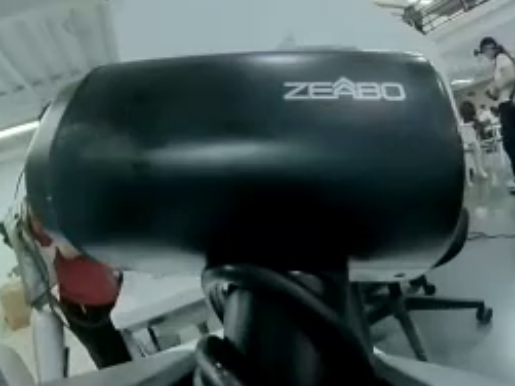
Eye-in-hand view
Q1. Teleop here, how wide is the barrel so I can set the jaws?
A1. ~6.5 cm

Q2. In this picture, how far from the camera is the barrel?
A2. ~8.3 cm

